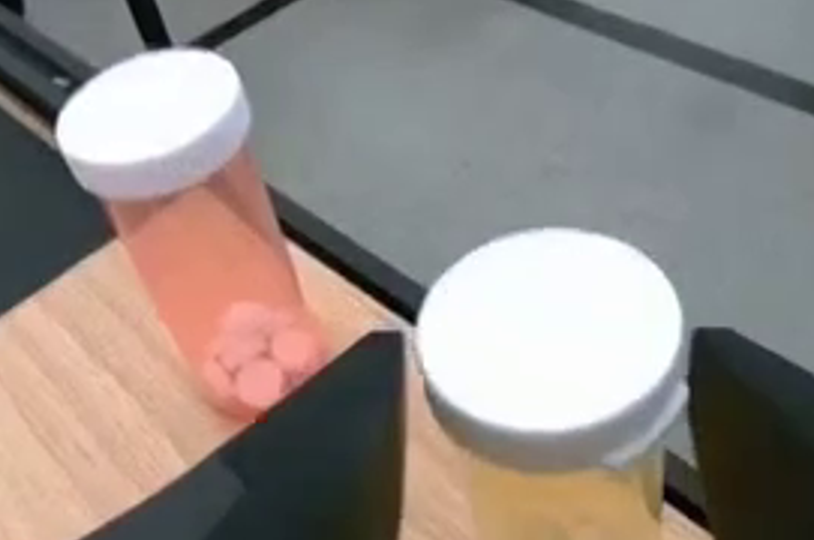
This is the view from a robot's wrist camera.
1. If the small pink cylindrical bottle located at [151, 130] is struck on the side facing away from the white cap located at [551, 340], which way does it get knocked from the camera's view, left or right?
Right.
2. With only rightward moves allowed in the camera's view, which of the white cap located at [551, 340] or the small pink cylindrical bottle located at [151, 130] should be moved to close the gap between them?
The small pink cylindrical bottle.
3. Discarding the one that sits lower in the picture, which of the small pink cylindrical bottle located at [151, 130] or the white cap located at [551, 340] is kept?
The small pink cylindrical bottle.
